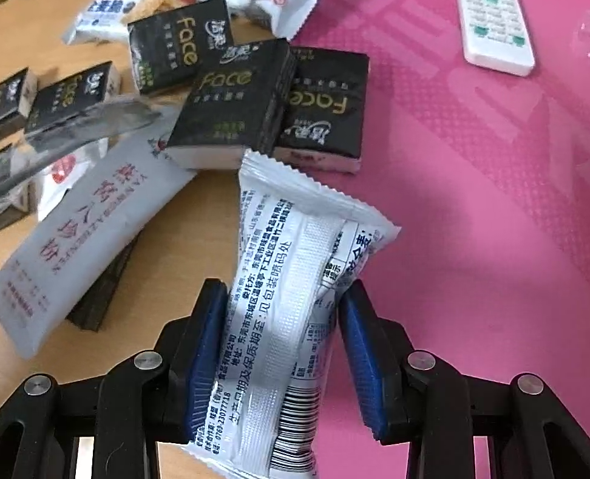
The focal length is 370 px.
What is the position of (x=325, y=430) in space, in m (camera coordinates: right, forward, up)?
(0.013, 0.146, -0.082)

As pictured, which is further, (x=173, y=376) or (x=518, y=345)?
(x=518, y=345)

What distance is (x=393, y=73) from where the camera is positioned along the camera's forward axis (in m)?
0.189

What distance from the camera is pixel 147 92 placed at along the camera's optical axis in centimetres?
18.4

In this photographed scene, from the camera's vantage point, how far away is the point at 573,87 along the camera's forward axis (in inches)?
6.96

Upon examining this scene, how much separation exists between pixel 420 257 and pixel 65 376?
0.186 metres

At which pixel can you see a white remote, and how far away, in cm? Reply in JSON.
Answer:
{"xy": [491, 9], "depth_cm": 17.6}

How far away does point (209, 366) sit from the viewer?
0.091 m

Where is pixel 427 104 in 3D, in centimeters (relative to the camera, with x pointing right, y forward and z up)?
(7.2, 18.2, 7.0)

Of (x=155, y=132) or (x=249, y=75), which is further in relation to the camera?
(x=155, y=132)

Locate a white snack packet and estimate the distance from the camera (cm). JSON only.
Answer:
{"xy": [297, 289], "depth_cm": 9.9}

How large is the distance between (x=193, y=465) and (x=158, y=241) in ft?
0.363

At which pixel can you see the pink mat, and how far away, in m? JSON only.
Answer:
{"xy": [491, 180], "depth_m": 0.168}

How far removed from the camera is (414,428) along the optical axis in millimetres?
69

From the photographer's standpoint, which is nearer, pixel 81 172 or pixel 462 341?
pixel 462 341

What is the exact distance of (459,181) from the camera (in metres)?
0.169

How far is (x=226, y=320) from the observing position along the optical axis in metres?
0.103

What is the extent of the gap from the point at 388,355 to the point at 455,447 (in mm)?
30

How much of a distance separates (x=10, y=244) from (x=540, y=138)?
319mm

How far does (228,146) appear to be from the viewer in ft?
0.454
